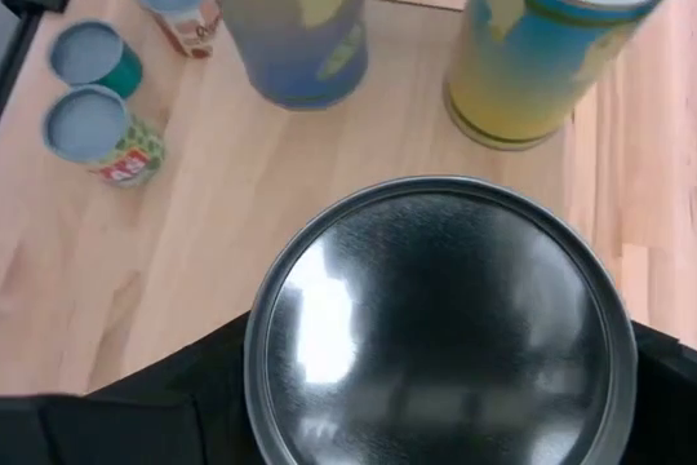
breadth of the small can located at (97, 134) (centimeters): 5.3
